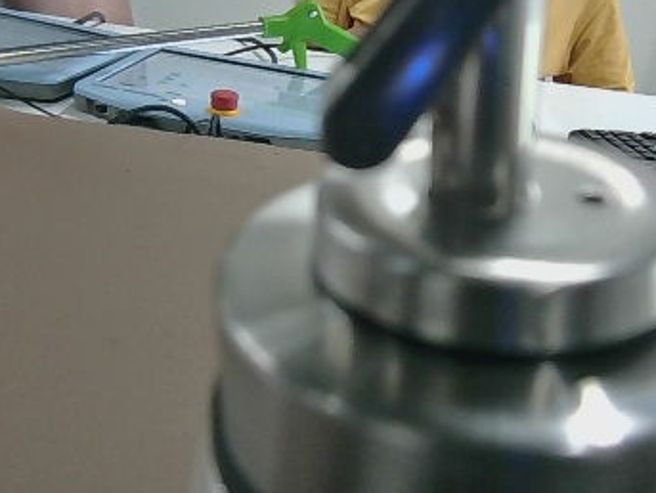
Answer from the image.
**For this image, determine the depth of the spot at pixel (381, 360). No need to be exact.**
Approximately 136 millimetres

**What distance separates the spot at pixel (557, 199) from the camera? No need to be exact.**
Approximately 148 millimetres

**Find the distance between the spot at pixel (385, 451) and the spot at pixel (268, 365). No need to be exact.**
Approximately 23 millimetres

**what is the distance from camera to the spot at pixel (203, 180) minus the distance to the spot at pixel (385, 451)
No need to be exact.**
Approximately 440 millimetres

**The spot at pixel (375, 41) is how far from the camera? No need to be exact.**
Approximately 126 millimetres

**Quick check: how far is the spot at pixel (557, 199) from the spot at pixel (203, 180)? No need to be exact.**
Approximately 438 millimetres

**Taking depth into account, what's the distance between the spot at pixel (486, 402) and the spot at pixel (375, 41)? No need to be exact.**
Approximately 55 millimetres

